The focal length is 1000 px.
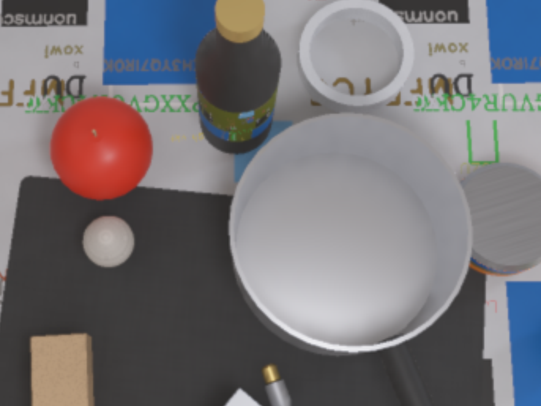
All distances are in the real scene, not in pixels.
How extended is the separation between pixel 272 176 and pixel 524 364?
0.242 metres

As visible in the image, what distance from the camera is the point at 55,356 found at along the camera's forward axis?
744 millimetres

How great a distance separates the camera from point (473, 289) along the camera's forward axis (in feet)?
2.640

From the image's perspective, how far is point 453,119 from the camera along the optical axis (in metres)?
0.834

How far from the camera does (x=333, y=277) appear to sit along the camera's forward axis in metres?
0.797

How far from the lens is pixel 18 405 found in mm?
769

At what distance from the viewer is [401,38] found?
0.821 metres

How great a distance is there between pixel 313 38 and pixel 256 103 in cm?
16.6

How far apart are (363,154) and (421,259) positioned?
95mm

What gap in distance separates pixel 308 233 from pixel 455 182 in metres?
0.134

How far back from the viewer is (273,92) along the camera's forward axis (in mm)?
708

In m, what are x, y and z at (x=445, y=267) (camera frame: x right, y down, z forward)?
(0.131, 0.048, 0.771)

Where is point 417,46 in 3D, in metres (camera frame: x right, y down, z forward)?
(0.122, -0.131, 0.846)

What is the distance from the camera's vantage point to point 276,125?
826 mm

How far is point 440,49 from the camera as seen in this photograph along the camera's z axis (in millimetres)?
846

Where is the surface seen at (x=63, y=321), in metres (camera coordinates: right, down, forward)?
(-0.163, 0.094, 0.784)
